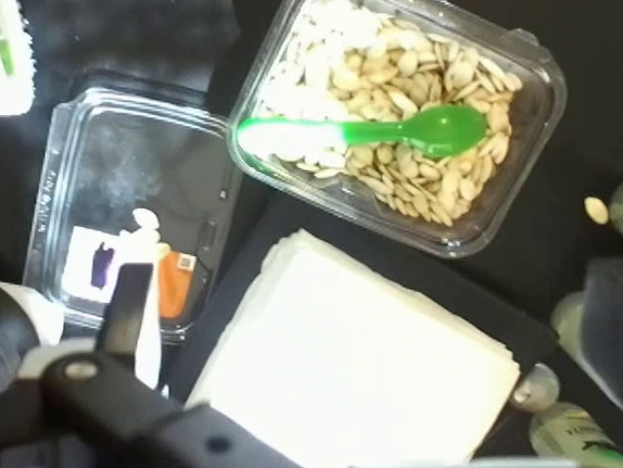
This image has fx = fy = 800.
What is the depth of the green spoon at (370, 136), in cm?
50.2
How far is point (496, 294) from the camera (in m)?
0.56
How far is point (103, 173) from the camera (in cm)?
56.0
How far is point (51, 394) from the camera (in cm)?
11.0
